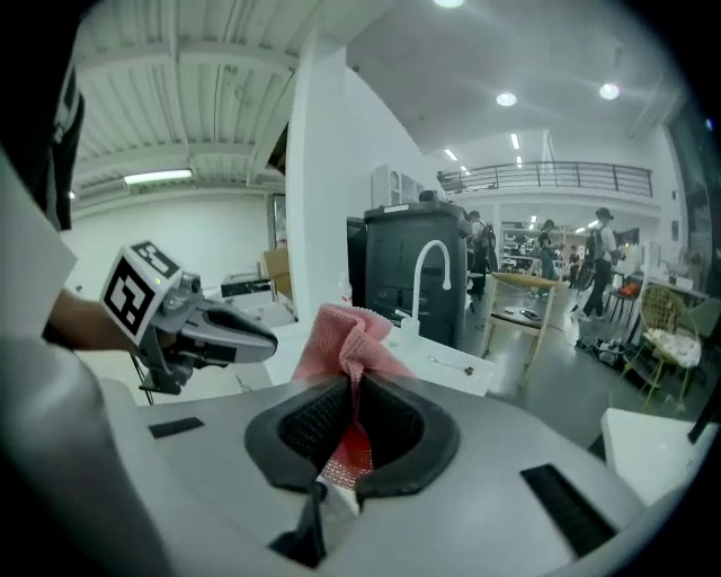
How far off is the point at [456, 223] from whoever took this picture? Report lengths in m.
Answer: 0.747 metres
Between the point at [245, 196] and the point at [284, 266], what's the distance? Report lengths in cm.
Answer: 234.7 centimetres
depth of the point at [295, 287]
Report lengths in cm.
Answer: 88.9 centimetres
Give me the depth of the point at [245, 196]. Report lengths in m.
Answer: 2.761 metres
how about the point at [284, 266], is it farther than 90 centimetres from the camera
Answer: yes
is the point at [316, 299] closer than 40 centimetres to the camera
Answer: no
